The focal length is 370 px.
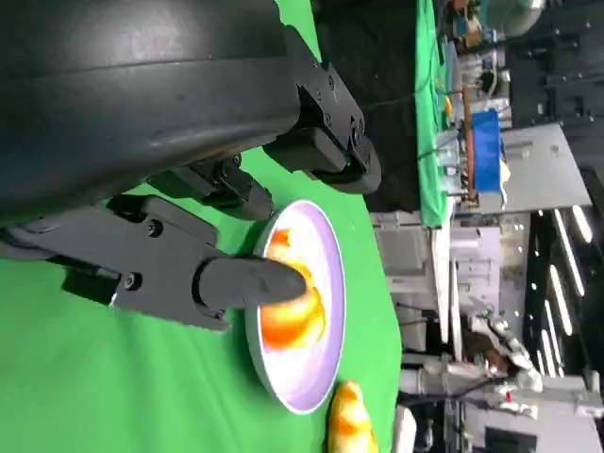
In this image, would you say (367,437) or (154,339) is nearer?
(154,339)

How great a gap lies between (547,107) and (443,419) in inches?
86.39

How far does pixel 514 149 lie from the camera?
5.022 feet

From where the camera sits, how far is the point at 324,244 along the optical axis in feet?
1.399

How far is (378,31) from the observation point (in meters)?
0.845

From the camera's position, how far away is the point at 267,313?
295 millimetres

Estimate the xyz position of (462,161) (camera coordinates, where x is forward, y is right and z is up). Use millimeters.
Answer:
(1129, 474, 202)

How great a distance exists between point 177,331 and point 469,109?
3.947ft

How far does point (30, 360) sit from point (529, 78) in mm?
2601

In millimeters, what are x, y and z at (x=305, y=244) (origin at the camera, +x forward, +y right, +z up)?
(397, -2, -18)

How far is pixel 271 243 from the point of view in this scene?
11.95 inches

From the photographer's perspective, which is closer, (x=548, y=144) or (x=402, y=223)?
(x=402, y=223)

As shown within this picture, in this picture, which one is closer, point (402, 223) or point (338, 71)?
point (338, 71)

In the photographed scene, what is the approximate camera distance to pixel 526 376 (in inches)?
85.38

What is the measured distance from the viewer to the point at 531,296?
17.010ft

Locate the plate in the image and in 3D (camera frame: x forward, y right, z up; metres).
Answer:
(332, 321), at (0.432, 0.030, -0.109)

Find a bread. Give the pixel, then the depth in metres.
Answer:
(300, 316), 0.305 metres

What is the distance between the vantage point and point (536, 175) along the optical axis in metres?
1.429

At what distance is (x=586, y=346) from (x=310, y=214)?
16.973ft
